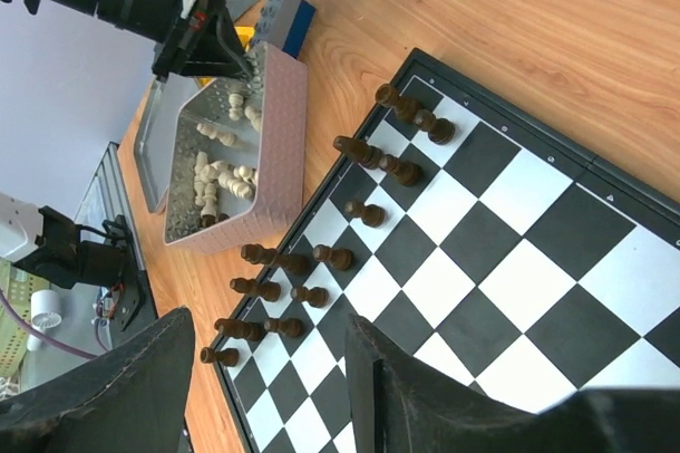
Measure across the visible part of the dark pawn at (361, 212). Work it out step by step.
True span ≈ 2.8 cm
Edges: (345, 208), (383, 219)
Span in the image = sqrt((383 - 345)^2 + (219 - 208)^2) = 40 px
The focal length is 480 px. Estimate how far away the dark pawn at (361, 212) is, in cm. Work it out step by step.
Depth = focal length * true span / span in the image = 480 * 2.8 / 40 = 33.6 cm
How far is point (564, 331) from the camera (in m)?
0.228
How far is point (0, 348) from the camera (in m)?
1.034
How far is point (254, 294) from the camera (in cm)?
40.5
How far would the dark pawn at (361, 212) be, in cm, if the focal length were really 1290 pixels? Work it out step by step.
Depth = focal length * true span / span in the image = 1290 * 2.8 / 40 = 90.3 cm
